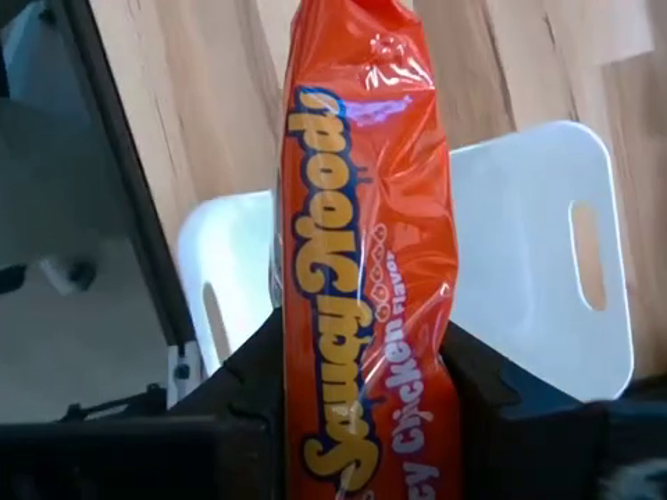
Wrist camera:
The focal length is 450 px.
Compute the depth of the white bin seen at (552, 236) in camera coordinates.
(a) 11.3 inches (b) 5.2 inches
a

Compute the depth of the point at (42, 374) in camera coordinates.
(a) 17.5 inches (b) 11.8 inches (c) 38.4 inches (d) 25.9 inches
c

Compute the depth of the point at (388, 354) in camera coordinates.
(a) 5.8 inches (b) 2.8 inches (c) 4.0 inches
b

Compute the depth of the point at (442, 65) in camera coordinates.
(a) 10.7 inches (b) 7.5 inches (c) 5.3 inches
a

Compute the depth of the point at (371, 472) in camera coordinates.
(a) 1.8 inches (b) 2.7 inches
b

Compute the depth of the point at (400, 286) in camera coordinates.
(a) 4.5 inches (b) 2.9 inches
b

